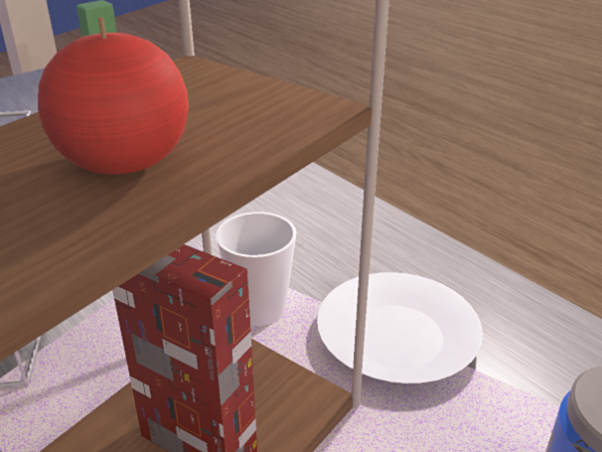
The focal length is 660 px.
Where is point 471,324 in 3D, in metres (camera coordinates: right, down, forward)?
(0.169, 0.098, 0.662)

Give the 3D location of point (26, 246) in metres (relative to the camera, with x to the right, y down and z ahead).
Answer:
(-0.128, 0.010, 0.306)

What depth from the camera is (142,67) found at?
1.070 feet

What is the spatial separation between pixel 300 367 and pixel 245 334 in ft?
0.56

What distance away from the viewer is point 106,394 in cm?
60.8

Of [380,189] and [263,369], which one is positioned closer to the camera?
[263,369]

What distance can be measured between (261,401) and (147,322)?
16.8 cm

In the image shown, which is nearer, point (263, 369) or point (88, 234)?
point (88, 234)

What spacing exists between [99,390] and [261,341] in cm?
16.1

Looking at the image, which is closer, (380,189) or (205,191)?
(205,191)

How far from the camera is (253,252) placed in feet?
2.32

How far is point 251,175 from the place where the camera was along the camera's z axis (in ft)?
1.19

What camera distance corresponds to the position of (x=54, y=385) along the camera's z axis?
0.62 metres

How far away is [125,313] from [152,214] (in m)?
0.17

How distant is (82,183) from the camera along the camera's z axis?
1.168ft

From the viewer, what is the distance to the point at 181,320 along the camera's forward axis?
1.440 ft

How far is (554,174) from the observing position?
2542 millimetres
